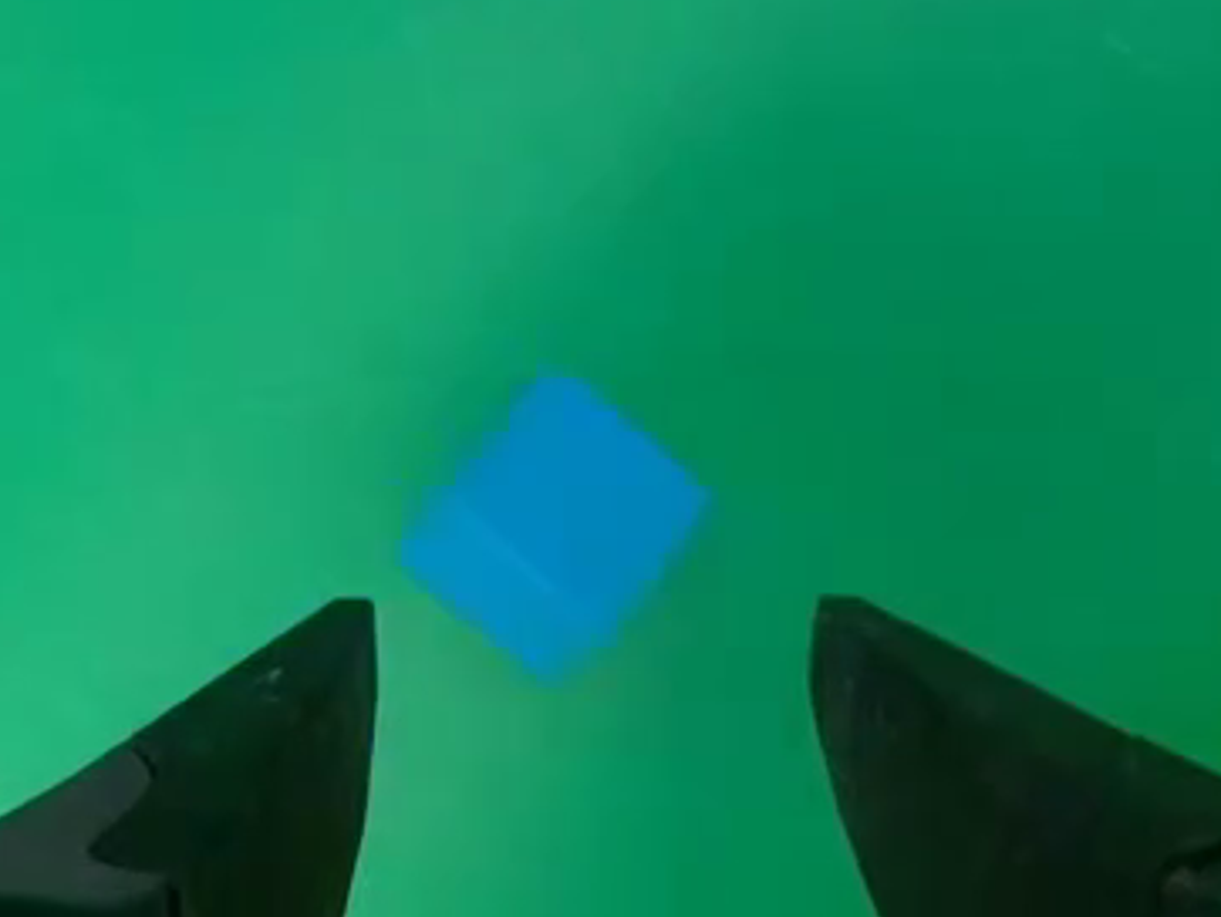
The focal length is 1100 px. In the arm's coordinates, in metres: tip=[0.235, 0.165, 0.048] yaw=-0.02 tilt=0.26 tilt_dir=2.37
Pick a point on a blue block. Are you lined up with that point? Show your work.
Blue block: at (544, 544)
Going straight down, the gripper lands at: (652, 542)
Error right in the picture: about -0.014 m
Error up in the picture: about 0.000 m
Picture right, in the arm's axes = (cos(yaw), sin(yaw)) = (cos(-0.02), sin(-0.02)) = (1.000, -0.020)
Picture up, in the arm's axes = (-sin(yaw), cos(yaw)) = (0.020, 1.000)
Move = error right * picture right + error up * picture up = -0.014 * (1.000, -0.020) + 0.000 * (0.020, 1.000) = (-0.014, 0.000) m
New position = tip + move = (0.235, 0.165) + (-0.014, 0.000) = (0.221, 0.165) m
Length of the move = sqrt((-0.014)^2 + 0.000^2) = 0.014 m
Lined up (within 0.02 m)? 0.014 < 0.02, so yes
